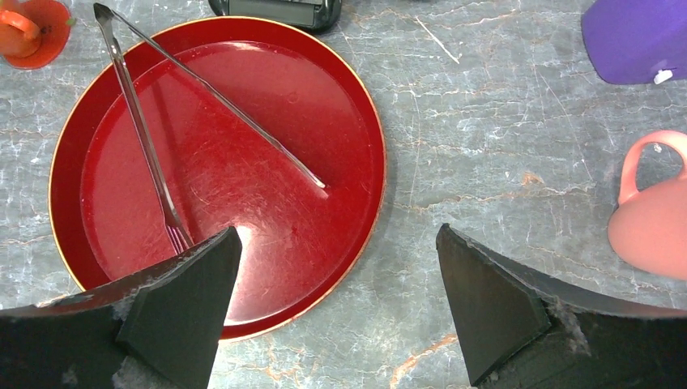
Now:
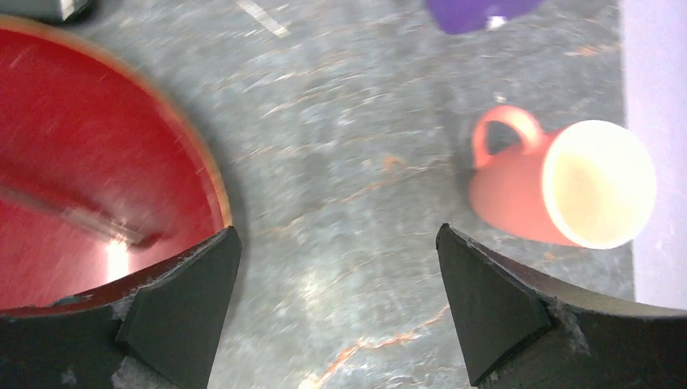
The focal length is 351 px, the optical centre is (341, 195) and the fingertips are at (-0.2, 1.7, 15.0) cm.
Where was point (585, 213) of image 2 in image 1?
out of view
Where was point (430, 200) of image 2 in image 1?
[564, 223]
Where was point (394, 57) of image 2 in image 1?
[551, 94]
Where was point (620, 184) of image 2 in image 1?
out of view
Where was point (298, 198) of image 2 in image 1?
[440, 188]
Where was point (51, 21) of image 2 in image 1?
[308, 28]
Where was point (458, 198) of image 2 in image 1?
[595, 230]
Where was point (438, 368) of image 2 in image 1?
out of view
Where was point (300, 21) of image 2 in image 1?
[474, 54]
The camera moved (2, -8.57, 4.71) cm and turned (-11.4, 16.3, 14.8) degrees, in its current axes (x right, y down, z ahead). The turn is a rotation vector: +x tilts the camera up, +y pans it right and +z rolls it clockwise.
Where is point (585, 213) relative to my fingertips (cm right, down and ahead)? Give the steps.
Match in image 1: out of view, so can't triangulate
Depth by eye ≈ 25.2 cm
Right of the camera ≈ 17.7 cm
Down from the camera ≈ 1.3 cm
From the fingertips = (right, down, depth) - fingertips = (17.7, 1.3, 25.2) - (-0.2, 1.7, 15.0) = (17.9, -0.4, 10.2) cm
Would closing now pinch that exact spot? no
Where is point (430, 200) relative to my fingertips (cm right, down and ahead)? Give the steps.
Match in image 1: (564, 223)
Lens distortion: small
Corrected for the turn = (564, 223) rotated by (11.4, -16.3, -14.8) degrees = (437, 114)
Disparity in y = 114 - 200 = -86 px
Pixels from centre = 114 - 195 = -81 px
Depth = (focal length * move down - pixels from centre * move ahead) / disparity = (351 * (-8.57) - (-81) * 4.71) / (-86) = (-3008.07 - (-381.51)) / (-86) = -2626.56 / (-86) = 30.5 cm
Right of the camera = (x - centre x) * depth / focal length = (430 - 341) * 30.5 / 351 = 7.7 cm
Down from the camera = (y - centre y) * depth / focal length = (200 - 195) * 30.5 / 351 = 0.4 cm
From the fingertips = (right, down, depth) - fingertips = (7.7, 0.4, 30.5) - (-0.2, 1.7, 15.0) = (7.9, -1.3, 15.5) cm
Would closing now pinch that exact spot? no
